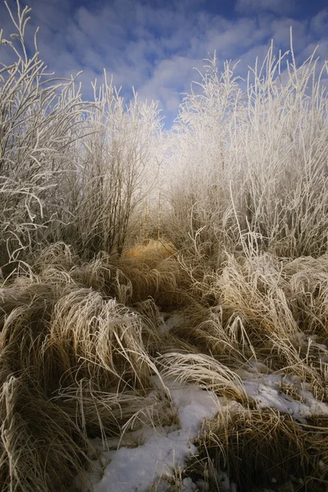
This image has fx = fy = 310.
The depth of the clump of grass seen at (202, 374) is 1.6 m.
